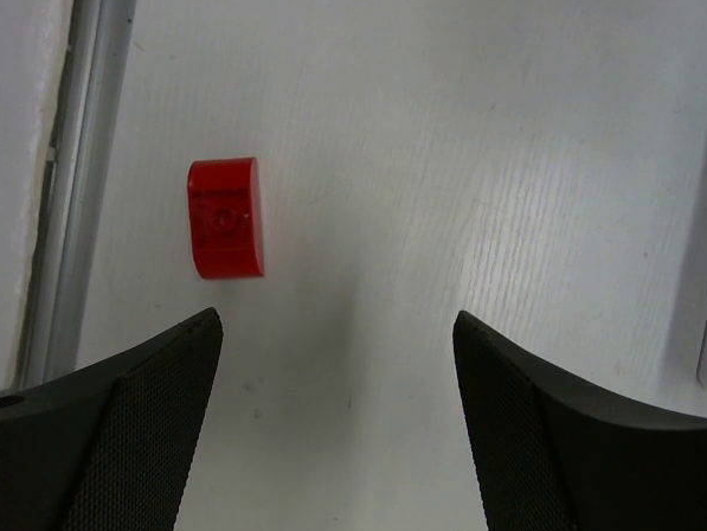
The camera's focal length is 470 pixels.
Q1. Would you say the surface at (399, 340) sits under 50 centimetres away from the camera?
A1. yes

Q2. What's the spatial distance between the surface at (293, 218) and the surface at (587, 157)?
A2. 16.1 centimetres

Q3. Quick check: how far is the surface at (214, 507) from the surface at (1, 29)?
A3. 28.3 centimetres

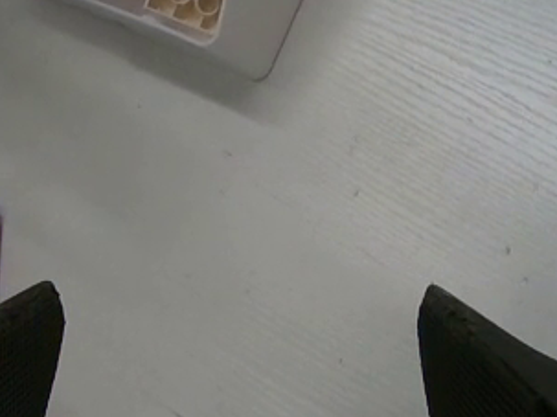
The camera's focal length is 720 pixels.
Q4. Would you say the surface at (245, 318) sits under 70 centimetres away from the camera?
A4. yes

Q5. What's the spatial distance between the surface at (245, 318) and the surface at (8, 311)?
A5. 27.6 centimetres

Q6. Quick check: how far is the surface at (43, 151) from the surface at (355, 109)?
A6. 20.0 centimetres

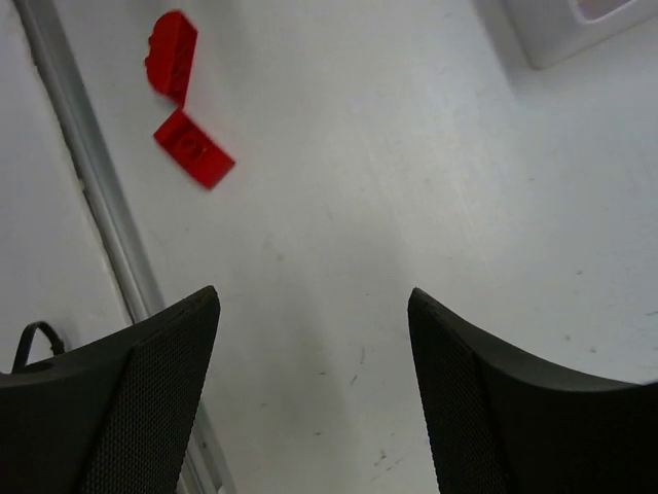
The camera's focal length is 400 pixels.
Q7. Would you say the surface at (500, 44) sits under 60 centimetres away from the camera?
A7. yes

Q8. What's the spatial distance between the surface at (500, 44) and the surface at (263, 394)?
A8. 33.5 centimetres

Q9. Quick check: how far is the surface at (516, 342) from the surface at (298, 209)?
A9. 20.2 centimetres

